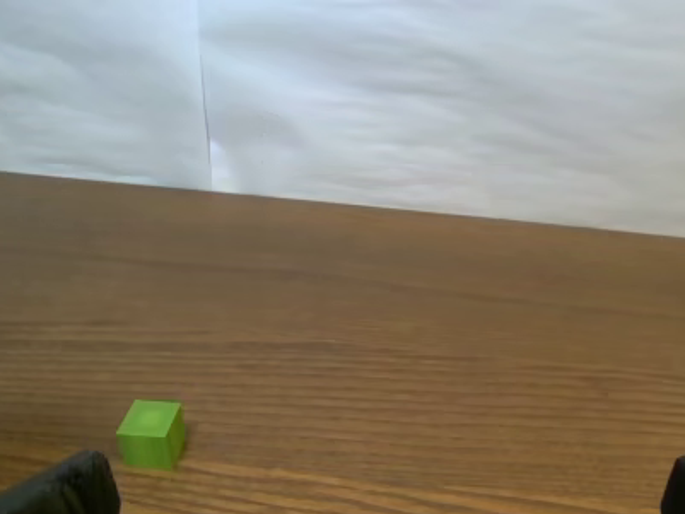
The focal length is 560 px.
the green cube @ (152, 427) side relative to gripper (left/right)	left
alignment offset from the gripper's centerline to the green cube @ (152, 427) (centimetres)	left 12.9 and down 12.2
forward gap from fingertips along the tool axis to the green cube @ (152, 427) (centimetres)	15.9
